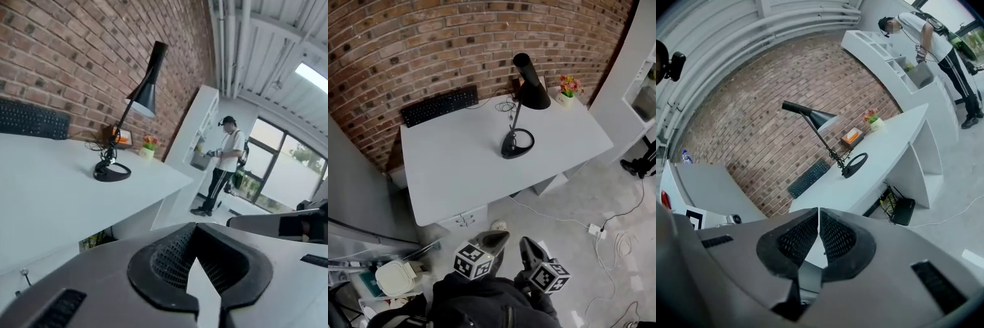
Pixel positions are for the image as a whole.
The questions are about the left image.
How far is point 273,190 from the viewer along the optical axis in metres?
2.106

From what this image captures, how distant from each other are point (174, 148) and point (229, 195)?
6.276 ft

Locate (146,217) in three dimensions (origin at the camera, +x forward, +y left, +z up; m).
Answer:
(0.761, 0.129, -0.350)

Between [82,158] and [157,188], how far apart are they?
1.151ft

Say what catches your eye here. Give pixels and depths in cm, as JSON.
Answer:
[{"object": "lamp", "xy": [145, 97], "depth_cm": 41.1}]

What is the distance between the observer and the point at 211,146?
2431mm

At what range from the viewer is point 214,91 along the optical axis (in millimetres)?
1364

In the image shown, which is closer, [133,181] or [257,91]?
[133,181]

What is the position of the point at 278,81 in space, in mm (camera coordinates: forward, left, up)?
(1024, -1606, 1282)

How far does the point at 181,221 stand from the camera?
1.552 meters

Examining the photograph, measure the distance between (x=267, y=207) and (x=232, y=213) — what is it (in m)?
0.989

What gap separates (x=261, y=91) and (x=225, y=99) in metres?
0.833

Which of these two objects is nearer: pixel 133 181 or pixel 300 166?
pixel 133 181

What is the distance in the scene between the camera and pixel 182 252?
0.080 metres

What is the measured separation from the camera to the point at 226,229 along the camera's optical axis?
84 mm

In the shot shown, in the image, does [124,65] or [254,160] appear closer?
[124,65]

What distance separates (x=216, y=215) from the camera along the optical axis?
200.7 centimetres

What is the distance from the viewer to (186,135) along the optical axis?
154.3 centimetres
